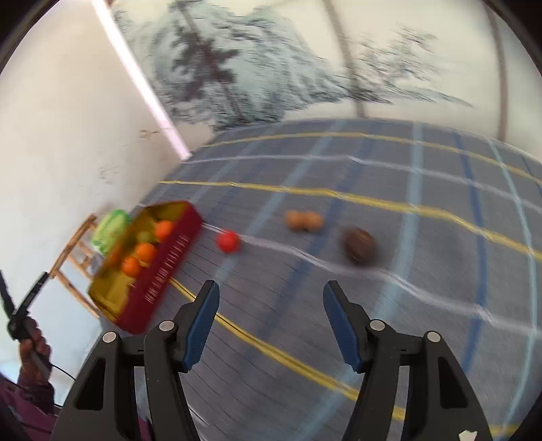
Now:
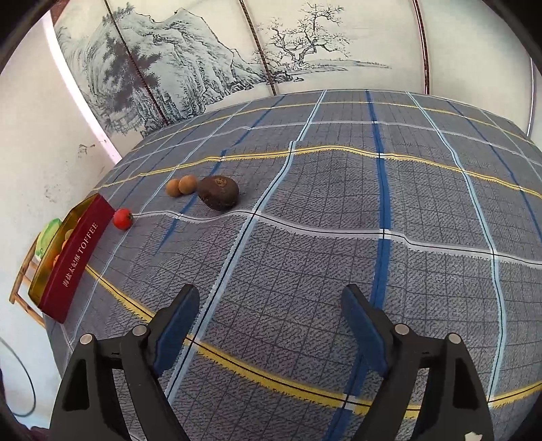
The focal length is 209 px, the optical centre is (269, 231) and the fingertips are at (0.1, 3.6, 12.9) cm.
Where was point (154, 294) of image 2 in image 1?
[314, 352]
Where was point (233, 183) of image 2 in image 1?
[371, 239]
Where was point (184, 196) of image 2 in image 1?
[308, 233]
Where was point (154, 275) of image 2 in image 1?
[302, 327]
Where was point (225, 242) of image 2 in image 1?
[379, 306]
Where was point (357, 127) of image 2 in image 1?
[457, 185]
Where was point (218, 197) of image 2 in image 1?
[357, 252]
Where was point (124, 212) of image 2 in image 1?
[231, 235]
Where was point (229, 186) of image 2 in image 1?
[370, 243]
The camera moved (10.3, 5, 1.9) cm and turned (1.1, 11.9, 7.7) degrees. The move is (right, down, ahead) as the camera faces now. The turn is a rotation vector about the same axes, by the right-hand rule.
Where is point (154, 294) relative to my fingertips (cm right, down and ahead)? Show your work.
Match in image 1: (314, 352)
Lens distortion: too large to triangulate
Depth ≈ 13.7 cm
Right of the camera ≈ -8.8 cm
Down from the camera ≈ 4.8 cm
Offset = (right, down, depth) - fingertips = (-8.8, 4.8, 13.7) - (0.1, 3.6, 12.9) = (-8.9, 1.2, 0.8) cm
Between the fingers? no
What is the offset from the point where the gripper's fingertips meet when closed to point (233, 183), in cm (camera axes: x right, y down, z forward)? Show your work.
Match in image 1: (371, 239)
Lens distortion: too large to triangulate
Depth ≈ 20.3 cm
Right of the camera = (x - centre x) × depth / focal length = (233 - 269) × 20.3 / 209 = -3.5 cm
Down from the camera = (y - centre y) × depth / focal length = (183 - 231) × 20.3 / 209 = -4.7 cm
Offset = (right, down, depth) - fingertips = (-3.5, -4.7, 20.3) - (0.1, 3.6, 12.9) = (-3.6, -8.3, 7.4) cm
Between the fingers? no
